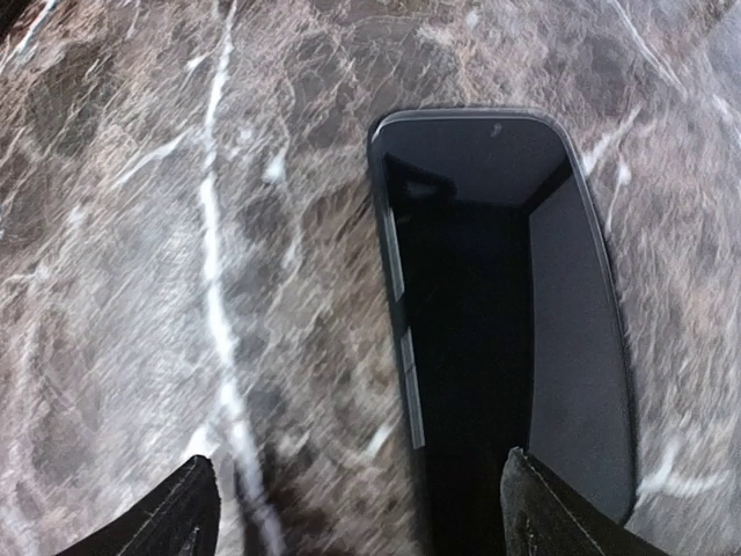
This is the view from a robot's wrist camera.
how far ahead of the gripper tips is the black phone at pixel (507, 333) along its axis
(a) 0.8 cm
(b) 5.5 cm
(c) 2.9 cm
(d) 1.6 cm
c
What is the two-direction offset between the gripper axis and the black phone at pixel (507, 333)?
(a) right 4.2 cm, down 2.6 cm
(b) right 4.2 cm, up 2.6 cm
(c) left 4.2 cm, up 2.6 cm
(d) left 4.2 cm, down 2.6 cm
b
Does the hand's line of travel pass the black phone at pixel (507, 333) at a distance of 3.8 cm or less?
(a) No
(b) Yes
a
